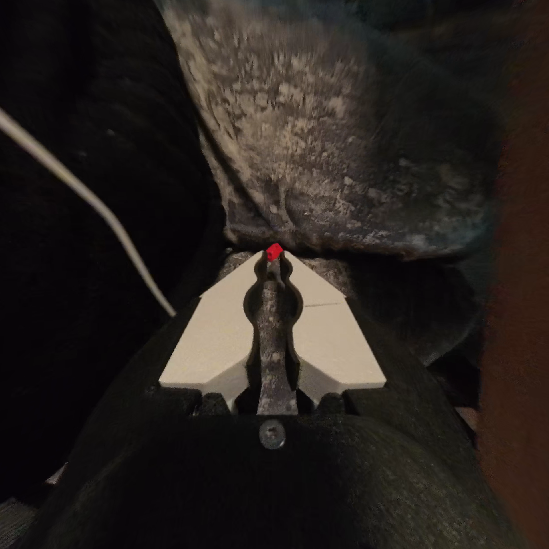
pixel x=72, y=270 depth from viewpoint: 86 millimetres
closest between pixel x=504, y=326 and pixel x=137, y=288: Pixel x=504, y=326
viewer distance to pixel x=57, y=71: 78 millimetres
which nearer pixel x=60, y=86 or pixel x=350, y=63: Pixel x=60, y=86
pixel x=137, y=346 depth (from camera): 121 millimetres
